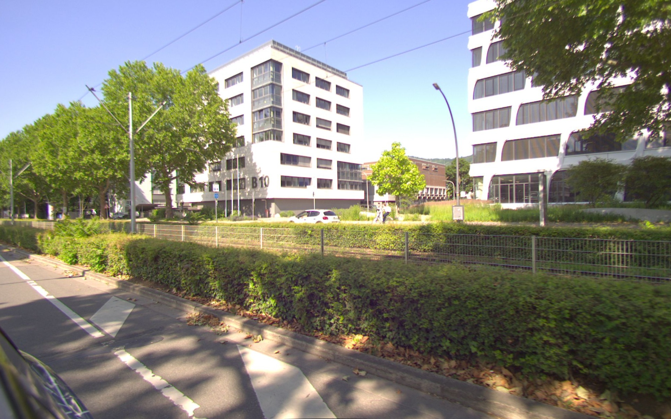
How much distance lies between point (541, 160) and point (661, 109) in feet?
52.6

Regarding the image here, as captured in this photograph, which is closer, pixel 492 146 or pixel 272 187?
pixel 492 146

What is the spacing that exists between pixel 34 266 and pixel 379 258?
10.4m

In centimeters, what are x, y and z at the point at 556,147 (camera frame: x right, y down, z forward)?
(2212, -579, 3408)

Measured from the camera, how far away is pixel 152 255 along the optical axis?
6.92m

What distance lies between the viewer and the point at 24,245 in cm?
1515

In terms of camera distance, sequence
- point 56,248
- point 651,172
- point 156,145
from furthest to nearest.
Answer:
point 156,145 → point 651,172 → point 56,248

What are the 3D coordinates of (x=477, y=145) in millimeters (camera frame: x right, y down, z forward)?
(16477, -6856, 39013)

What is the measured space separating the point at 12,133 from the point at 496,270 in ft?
321

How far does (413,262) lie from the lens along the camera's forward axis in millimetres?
9340

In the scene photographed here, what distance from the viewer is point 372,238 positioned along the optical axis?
1207 cm

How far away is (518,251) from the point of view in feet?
30.2

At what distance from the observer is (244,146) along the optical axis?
54.4 metres

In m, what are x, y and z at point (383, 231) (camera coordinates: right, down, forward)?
(1.80, 0.75, 11.73)

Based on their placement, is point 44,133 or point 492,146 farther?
point 44,133

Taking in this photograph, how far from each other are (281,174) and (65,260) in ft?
137

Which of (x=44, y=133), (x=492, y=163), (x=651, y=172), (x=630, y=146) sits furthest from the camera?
(x=44, y=133)

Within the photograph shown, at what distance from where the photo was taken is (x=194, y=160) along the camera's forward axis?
41645 mm

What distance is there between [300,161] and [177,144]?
1891cm

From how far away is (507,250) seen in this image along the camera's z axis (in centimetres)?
938

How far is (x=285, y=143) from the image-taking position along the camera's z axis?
52.1m

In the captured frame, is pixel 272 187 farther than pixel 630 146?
Yes

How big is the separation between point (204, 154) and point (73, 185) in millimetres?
37598
